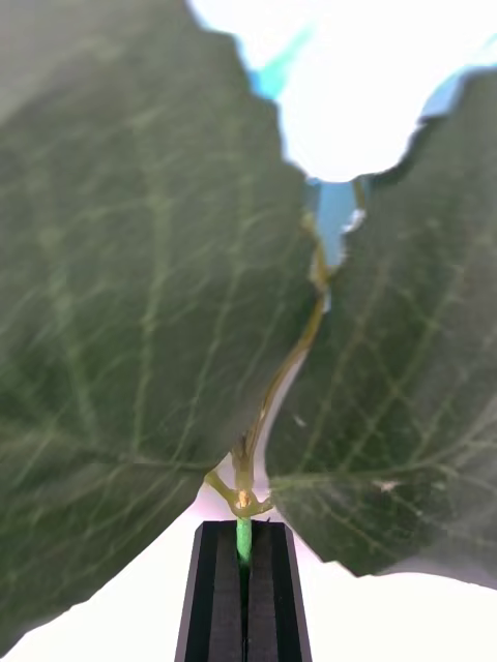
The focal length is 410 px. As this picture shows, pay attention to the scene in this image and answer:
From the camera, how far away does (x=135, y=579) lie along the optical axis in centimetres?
11.9

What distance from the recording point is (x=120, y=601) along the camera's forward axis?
0.392 feet

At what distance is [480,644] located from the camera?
4.39 inches

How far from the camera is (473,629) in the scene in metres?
0.111

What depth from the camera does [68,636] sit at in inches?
4.80

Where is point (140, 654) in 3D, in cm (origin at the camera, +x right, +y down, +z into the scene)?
(-3.2, 9.7, 12.0)

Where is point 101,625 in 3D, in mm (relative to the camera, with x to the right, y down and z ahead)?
(-43, 89, 121)

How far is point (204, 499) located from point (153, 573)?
3.1cm

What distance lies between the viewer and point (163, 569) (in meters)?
0.118

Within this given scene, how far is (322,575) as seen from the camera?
0.113 meters

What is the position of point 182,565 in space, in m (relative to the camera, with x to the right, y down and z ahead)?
(-0.018, 0.068, 0.116)

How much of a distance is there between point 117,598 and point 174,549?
0.95 inches

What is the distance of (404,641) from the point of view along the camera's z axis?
0.113 meters

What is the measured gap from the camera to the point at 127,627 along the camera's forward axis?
0.120 metres
